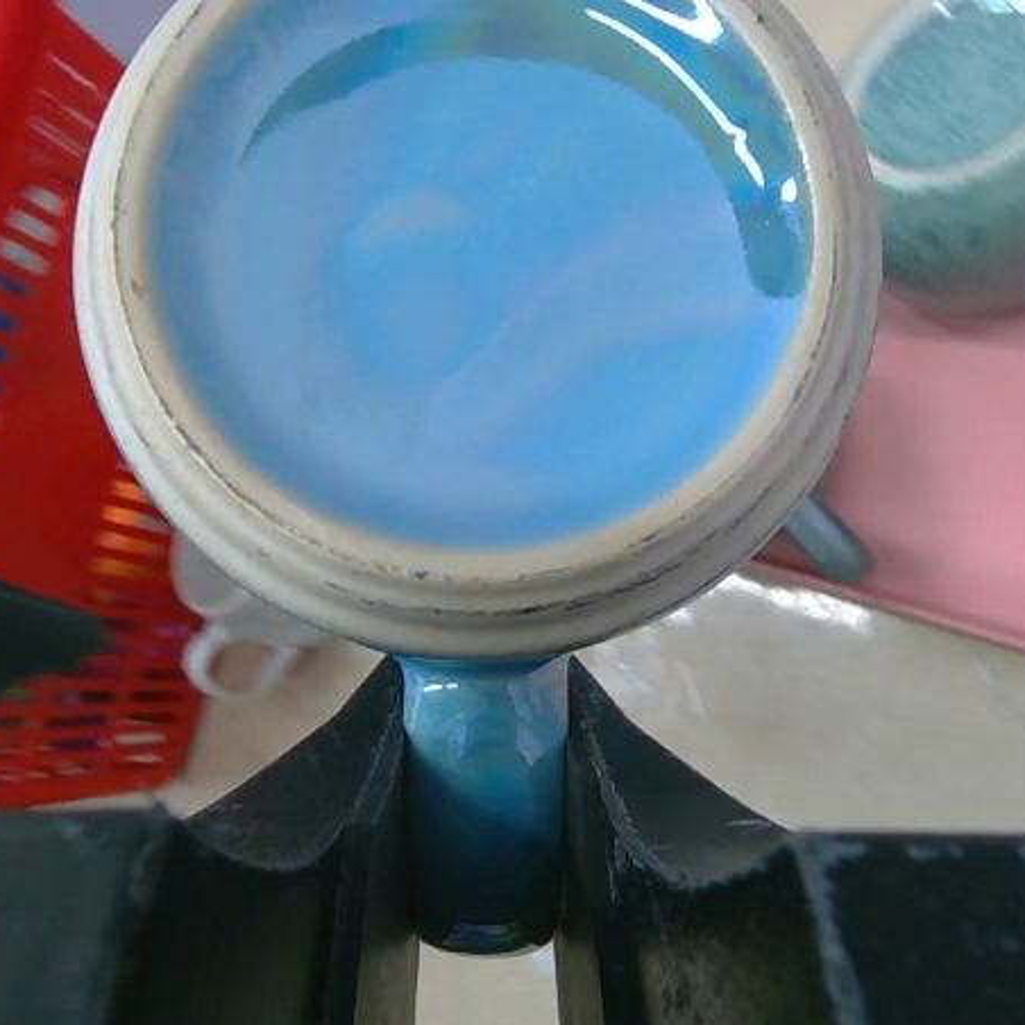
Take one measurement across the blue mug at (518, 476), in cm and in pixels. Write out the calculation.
Real size ≈ 6.2 cm
Endpoints: (139, 476), (817, 476)
Size in pixels = 817 - 139 = 678 px
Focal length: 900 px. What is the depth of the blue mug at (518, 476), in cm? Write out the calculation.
Distance from the camera = focal length * real size / size in pixels = 900 * 6.2 / 678 = 8.2 cm
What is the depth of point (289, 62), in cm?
8.1
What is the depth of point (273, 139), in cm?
8.1
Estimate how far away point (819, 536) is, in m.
0.305
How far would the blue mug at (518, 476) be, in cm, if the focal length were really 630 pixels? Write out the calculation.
Distance from the camera = focal length * real size / size in pixels = 630 * 6.2 / 678 = 5.8 cm
